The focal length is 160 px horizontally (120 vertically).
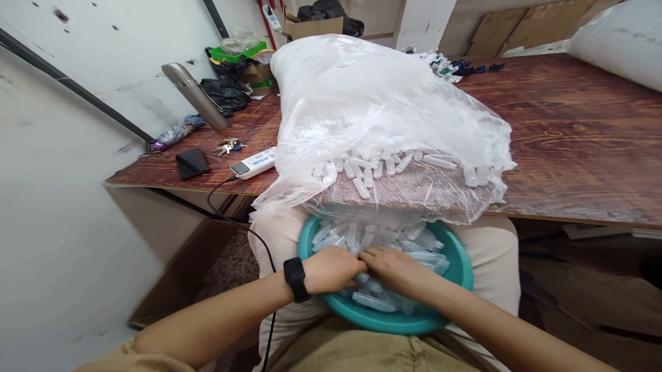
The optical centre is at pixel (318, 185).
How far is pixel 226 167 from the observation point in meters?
0.456

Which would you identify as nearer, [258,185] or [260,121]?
[258,185]

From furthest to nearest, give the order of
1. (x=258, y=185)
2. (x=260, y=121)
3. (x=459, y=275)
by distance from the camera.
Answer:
(x=260, y=121) → (x=258, y=185) → (x=459, y=275)

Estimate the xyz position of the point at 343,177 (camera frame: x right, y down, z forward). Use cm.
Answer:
(5.8, -2.4, 37.8)

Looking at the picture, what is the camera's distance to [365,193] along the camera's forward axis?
1.069ft

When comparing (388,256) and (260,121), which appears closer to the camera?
(388,256)

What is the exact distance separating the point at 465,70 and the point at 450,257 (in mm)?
1046

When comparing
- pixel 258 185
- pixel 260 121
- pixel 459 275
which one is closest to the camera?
pixel 459 275

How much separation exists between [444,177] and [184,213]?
39.42 inches

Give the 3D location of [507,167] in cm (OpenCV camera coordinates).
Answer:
(35.6, -4.5, 30.7)

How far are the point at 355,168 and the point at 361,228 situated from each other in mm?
193

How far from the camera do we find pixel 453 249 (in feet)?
0.994

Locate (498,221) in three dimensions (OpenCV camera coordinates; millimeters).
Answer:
(354, 96, 320)

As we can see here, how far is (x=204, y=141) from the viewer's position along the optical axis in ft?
1.922

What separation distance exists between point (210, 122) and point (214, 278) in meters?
1.008

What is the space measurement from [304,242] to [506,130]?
0.522 meters

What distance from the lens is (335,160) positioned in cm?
41.3

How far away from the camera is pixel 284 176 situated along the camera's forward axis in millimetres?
283

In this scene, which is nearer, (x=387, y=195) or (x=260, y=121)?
(x=387, y=195)

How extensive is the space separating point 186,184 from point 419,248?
0.584 metres

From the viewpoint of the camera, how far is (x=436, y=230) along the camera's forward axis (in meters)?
0.339

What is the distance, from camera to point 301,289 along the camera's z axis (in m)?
0.209

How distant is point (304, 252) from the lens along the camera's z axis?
0.304 m
